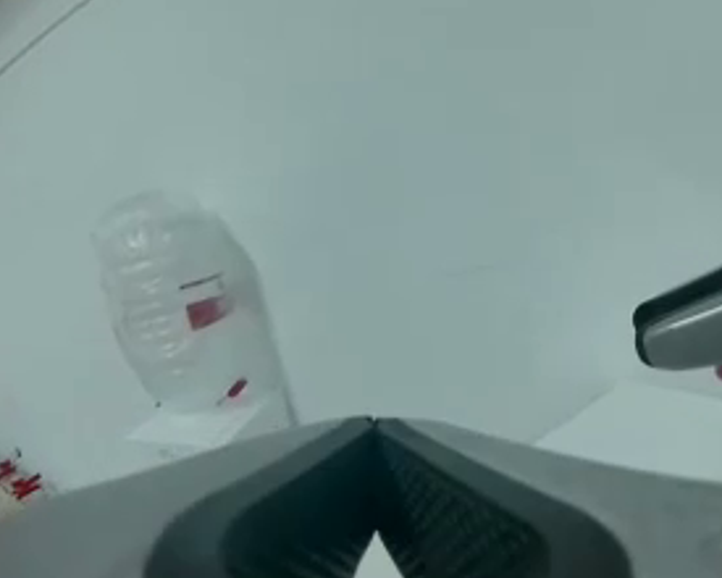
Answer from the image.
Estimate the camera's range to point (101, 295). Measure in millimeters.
1160 millimeters
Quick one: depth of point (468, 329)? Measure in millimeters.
852 millimeters
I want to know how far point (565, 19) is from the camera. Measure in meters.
0.64 meters
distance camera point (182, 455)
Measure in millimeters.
785 millimeters
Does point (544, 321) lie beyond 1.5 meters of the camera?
No
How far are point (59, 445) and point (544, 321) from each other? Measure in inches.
75 inches
